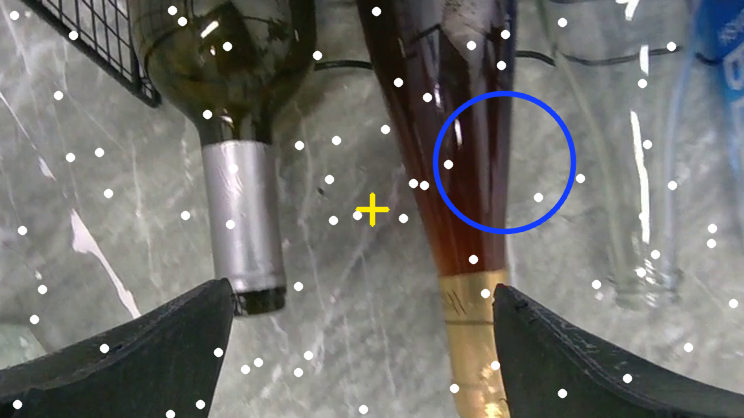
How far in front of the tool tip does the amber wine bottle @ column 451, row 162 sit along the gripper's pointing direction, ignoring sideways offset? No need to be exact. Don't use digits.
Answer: Seven centimetres
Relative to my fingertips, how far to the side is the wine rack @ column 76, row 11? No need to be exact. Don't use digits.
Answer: Left: fifteen centimetres
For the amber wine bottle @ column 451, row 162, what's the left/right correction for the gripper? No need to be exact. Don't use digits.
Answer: Right: three centimetres
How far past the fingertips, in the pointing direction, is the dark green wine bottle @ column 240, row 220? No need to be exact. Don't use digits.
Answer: Five centimetres
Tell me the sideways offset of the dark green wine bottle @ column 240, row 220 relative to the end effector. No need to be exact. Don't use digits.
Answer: Left: five centimetres
